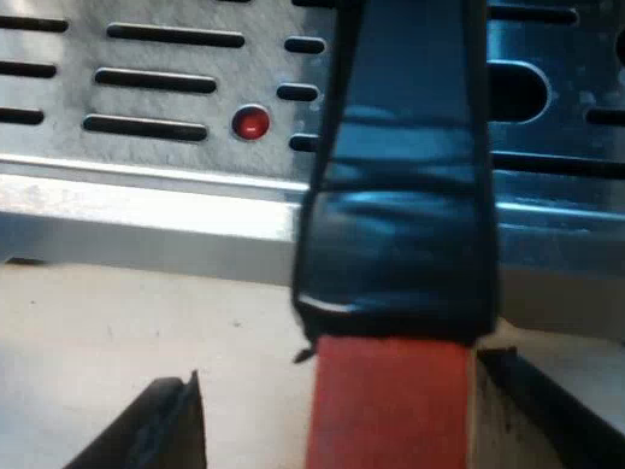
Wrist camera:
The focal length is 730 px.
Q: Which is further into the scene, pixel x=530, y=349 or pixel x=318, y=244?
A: Pixel x=530, y=349
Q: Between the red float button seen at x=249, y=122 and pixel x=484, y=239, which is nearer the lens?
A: Pixel x=484, y=239
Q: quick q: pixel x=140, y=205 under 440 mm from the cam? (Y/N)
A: Y
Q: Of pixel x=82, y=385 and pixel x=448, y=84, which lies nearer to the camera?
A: Pixel x=448, y=84
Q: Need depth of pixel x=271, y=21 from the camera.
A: 228 mm
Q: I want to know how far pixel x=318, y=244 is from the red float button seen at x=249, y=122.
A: 131 mm
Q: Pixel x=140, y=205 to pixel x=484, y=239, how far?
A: 139 mm
